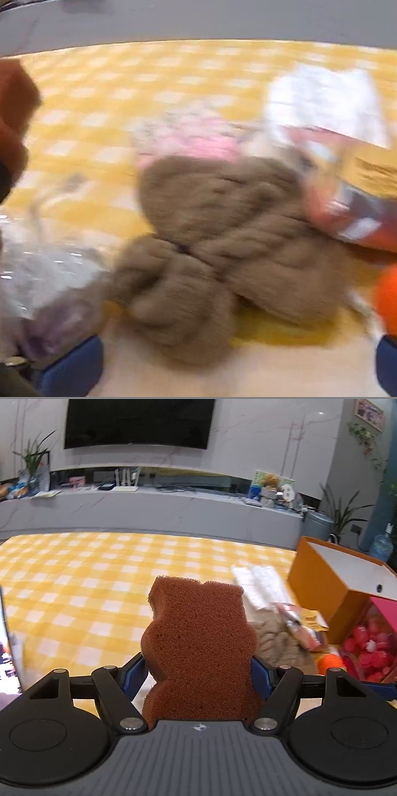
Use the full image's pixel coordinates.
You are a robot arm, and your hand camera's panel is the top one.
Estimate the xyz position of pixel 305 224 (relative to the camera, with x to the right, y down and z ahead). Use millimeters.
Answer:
(57, 14, 230)

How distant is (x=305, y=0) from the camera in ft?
5.17

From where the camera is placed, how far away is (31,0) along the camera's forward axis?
2091 mm

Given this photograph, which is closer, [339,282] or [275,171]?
[339,282]

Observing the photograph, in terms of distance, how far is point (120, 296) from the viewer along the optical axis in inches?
8.78

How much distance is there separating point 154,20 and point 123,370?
74.60 inches

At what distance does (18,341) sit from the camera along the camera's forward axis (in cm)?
21.5

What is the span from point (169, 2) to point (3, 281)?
5.974 ft

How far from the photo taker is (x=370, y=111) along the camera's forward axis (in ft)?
1.03

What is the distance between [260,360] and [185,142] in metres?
0.18

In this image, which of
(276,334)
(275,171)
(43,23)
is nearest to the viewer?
(276,334)

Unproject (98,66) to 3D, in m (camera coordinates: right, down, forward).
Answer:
(-0.151, -0.196, 0.619)

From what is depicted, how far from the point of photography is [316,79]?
33.8 cm

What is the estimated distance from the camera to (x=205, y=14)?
70.00 inches

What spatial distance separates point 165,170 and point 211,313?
0.304 feet

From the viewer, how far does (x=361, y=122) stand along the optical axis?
30.6cm

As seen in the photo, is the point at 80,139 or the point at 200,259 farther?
the point at 80,139
